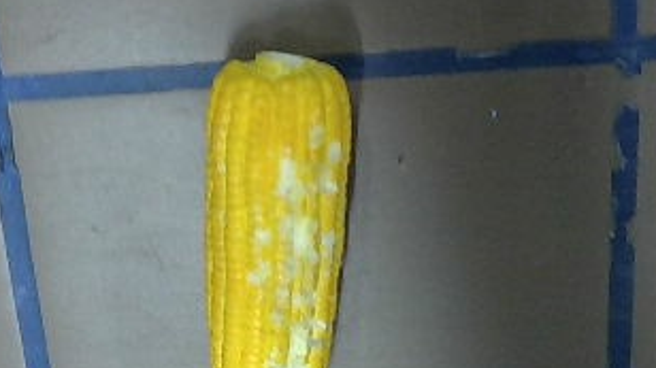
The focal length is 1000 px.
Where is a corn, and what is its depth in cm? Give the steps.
Location: (280, 126)
Edges: (209, 279), (336, 282)
Apparent span = √((336 - 209)² + (282 - 279)²) = 127 px
True span ≈ 4.6 cm
Distance = focal length · true span / apparent span = 1000 · 4.6 / 127 = 36.2 cm
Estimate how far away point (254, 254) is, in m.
0.347
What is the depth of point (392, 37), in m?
0.371
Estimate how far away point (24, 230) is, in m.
0.396
